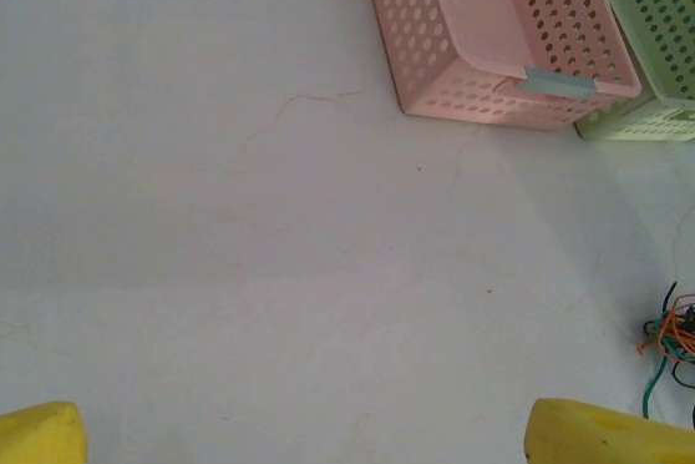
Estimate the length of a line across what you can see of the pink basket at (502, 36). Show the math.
Physical size: about 21.9 cm
Opposite edges: (384, 36), (620, 36)
Apparent size = 620 - 384 = 236 px
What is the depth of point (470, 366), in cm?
35.6
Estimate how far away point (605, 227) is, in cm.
47.0
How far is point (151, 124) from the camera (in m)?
0.33
